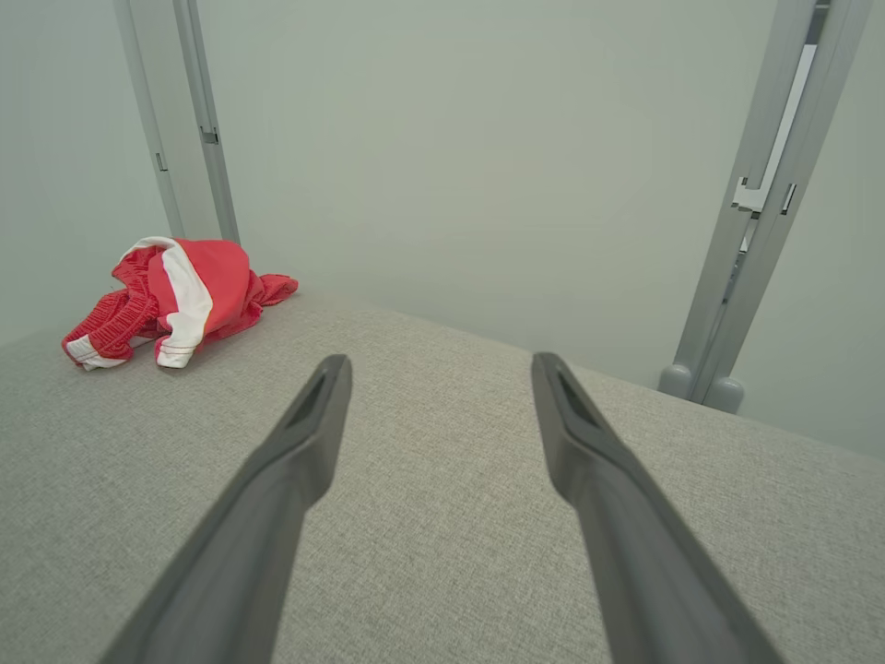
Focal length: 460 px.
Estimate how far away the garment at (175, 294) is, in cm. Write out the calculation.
Physical span: about 17.9 cm
Opposite edges: (71, 357), (244, 254)
Span in pixels = sqrt((244 - 71)^2 + (357 - 254)^2) = 201 px
Distance = focal length * physical span / span in pixels = 460 * 17.9 / 201 = 41.0 cm
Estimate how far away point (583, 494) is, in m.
0.078
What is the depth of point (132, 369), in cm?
38.5
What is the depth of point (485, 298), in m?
0.753
